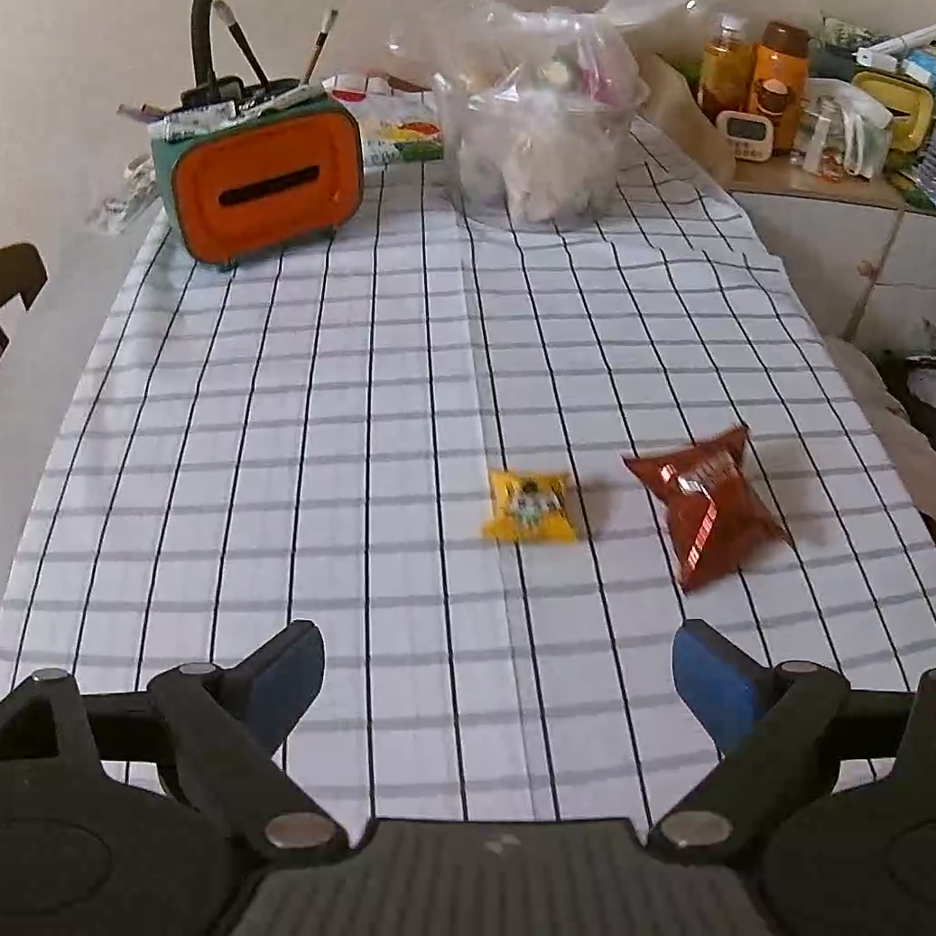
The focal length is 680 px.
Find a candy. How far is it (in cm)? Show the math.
Location: (719, 517)
Edge pixels: (686, 448), (739, 563)
Apparent size = sqrt((739 - 686)^2 + (563 - 448)^2) = 127 px
Real size ≈ 8.1 cm
Depth = focal length * real size / apparent size = 680 * 8.1 / 127 = 43.4 cm
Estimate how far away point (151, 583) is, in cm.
38.8
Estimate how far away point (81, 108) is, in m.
0.793
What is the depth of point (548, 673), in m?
0.369
